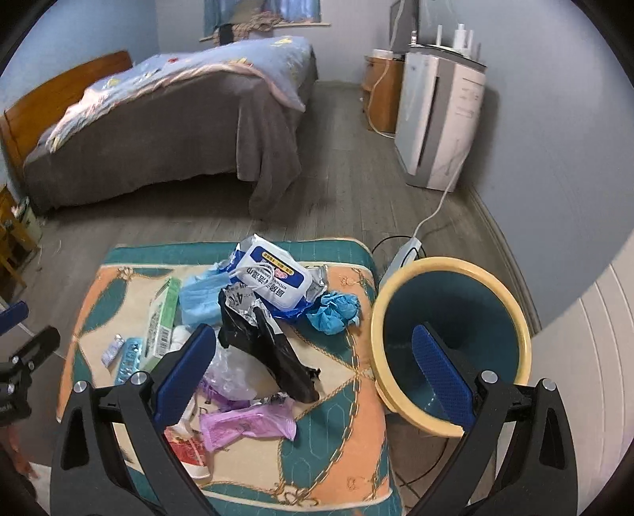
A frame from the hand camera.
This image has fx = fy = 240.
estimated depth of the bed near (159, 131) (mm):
616
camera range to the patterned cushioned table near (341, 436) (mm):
209
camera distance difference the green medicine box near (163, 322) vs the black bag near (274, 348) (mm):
59
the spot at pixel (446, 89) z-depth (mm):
604
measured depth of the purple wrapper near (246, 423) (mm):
206
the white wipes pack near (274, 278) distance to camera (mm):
308
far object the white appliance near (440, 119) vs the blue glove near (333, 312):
white appliance
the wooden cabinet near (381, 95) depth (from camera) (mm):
1176
